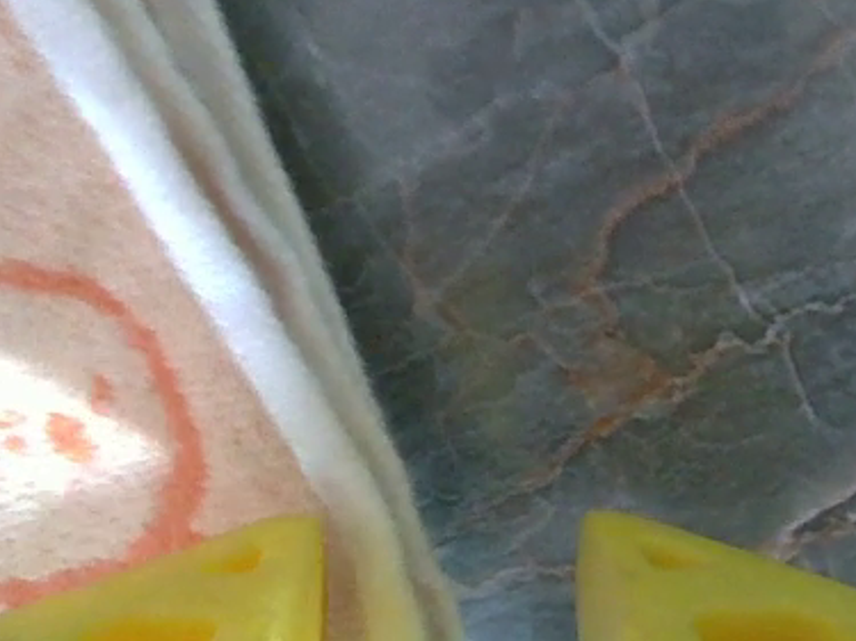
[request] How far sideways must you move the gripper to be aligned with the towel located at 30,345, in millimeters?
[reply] 46 mm to the left
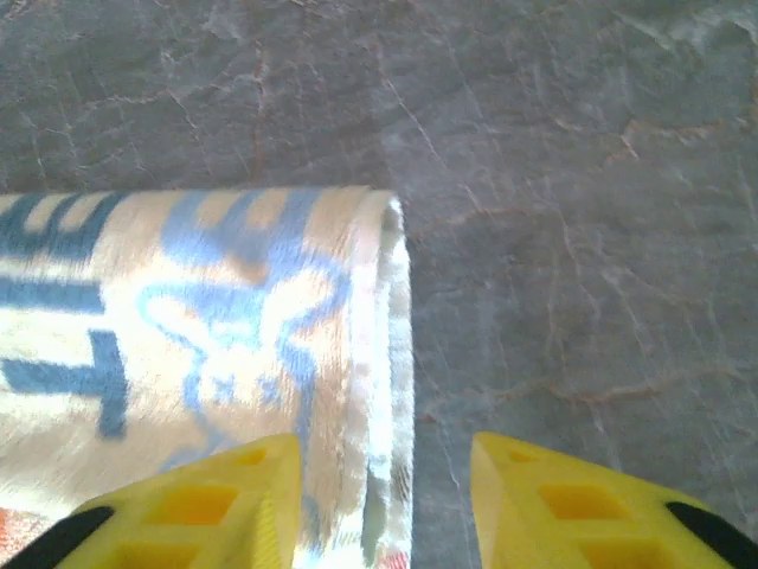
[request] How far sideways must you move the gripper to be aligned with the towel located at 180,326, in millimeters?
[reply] 53 mm to the left
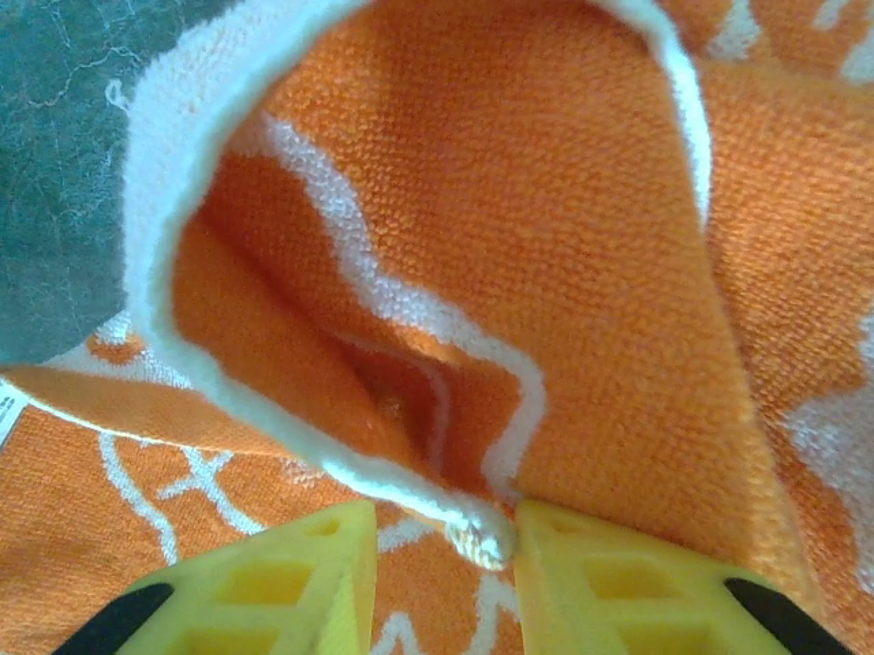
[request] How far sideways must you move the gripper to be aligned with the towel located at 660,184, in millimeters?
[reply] 33 mm to the right
